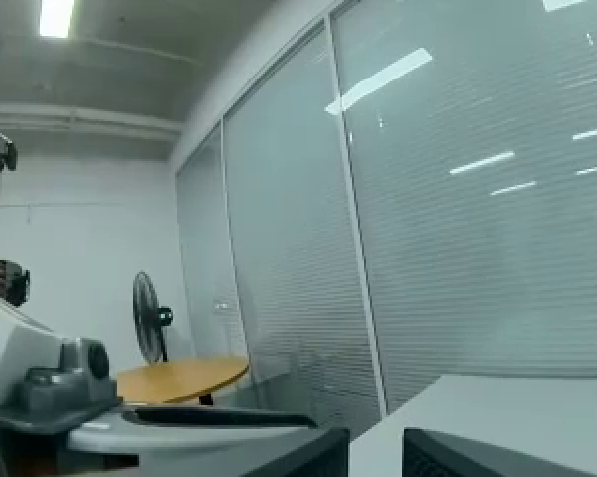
What is the depth value of the spot at 186,289 in centimeters? 275.2
What depth does the camera see the spot at 478,148 at in centimeters? 76.4
Depth estimate for the spot at 285,450, please. Answer in centimeters. 8.1
depth of the spot at 400,410
Answer in centimeters. 64.1
What is the true 3D distance from the spot at 269,338 to the spot at 172,62 in centimeters? 277.1
Guess how far the spot at 172,62 is from the lens. Answer in centimeters. 280.9
